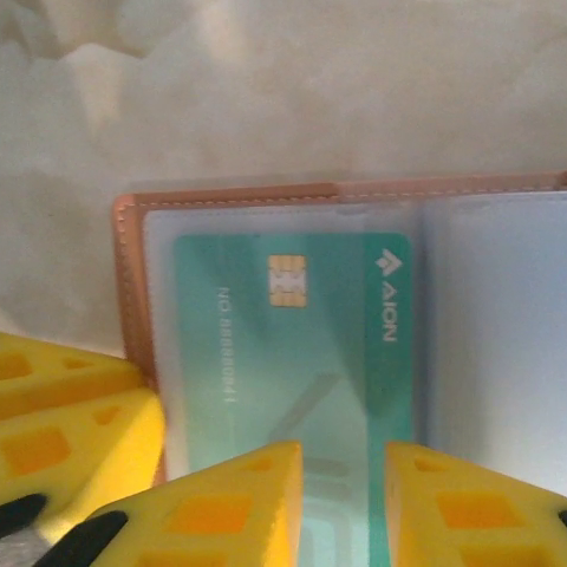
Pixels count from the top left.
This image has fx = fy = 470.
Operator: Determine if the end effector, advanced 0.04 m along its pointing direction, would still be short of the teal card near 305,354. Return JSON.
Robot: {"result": false}
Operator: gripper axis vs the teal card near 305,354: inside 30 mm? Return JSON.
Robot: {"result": true}
